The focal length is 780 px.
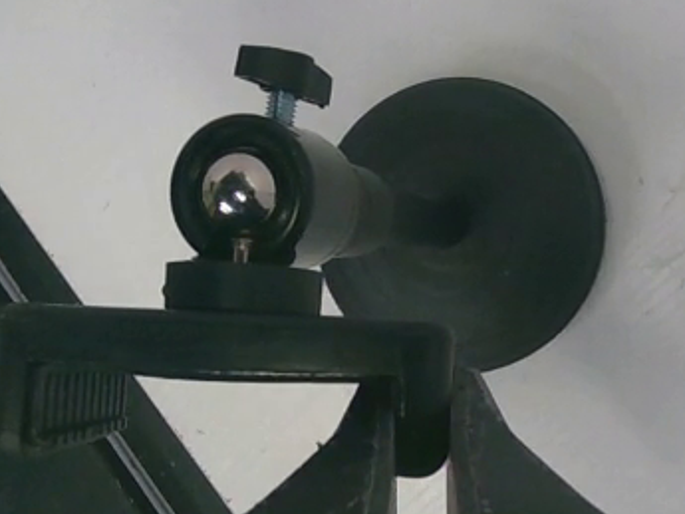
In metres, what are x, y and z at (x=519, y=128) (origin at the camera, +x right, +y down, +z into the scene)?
(0.066, -0.048, 0.284)

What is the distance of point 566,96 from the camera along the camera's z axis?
29.9cm

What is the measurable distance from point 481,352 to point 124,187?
196 mm

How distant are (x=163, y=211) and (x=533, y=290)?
0.601ft

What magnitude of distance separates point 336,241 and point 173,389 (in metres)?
0.24

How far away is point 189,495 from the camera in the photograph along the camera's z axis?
1.180 feet

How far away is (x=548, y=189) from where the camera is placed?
0.917 ft

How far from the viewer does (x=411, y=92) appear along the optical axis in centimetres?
30.2

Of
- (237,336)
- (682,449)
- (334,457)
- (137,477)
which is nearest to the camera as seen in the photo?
(334,457)

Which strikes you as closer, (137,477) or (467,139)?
(467,139)

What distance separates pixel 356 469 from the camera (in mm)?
95

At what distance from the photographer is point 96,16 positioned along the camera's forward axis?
401 mm

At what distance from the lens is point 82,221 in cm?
39.6

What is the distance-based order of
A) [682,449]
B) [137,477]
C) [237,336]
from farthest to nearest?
[137,477] → [682,449] → [237,336]

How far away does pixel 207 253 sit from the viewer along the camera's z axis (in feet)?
0.45

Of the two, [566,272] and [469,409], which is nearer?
[469,409]

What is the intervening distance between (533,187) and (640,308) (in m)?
0.06

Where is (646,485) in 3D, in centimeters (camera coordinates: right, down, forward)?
(11.3, 8.5, 27.3)

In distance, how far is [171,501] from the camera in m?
0.36

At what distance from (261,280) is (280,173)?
2.0cm

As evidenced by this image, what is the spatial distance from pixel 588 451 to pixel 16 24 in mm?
353

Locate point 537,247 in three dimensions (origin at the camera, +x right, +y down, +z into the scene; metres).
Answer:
(0.071, -0.004, 0.278)

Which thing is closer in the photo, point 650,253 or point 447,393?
point 447,393
